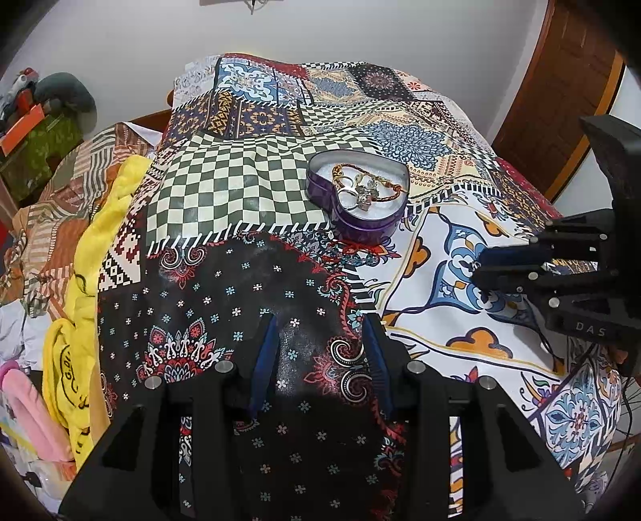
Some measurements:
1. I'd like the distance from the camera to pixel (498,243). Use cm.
17.8 cm
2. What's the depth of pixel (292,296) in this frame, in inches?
6.5 in
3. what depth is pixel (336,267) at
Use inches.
7.7 in
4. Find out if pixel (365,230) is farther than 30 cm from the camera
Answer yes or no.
no
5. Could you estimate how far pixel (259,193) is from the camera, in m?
0.219 m
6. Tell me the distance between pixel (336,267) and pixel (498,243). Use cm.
14.8 cm
